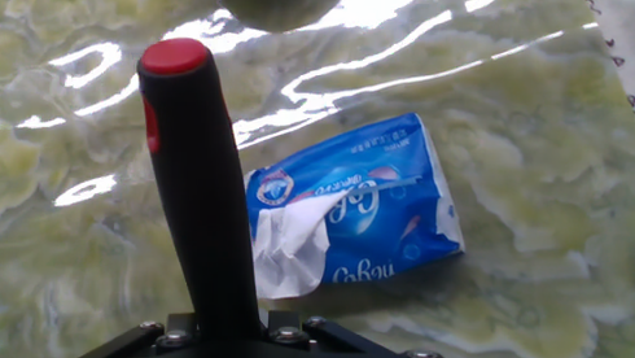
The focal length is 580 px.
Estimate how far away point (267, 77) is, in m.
0.521
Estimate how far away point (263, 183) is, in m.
0.452
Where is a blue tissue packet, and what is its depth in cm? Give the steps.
Position in the image: (355, 210)
Endpoints: (319, 142), (366, 281)
Span in pixels = √((366 − 319)² + (281 − 142)²) = 147 px
True span ≈ 10.7 cm
Distance = focal length × true span ÷ span in pixels = 580 × 10.7 ÷ 147 = 42.2 cm
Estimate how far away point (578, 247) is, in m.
0.376
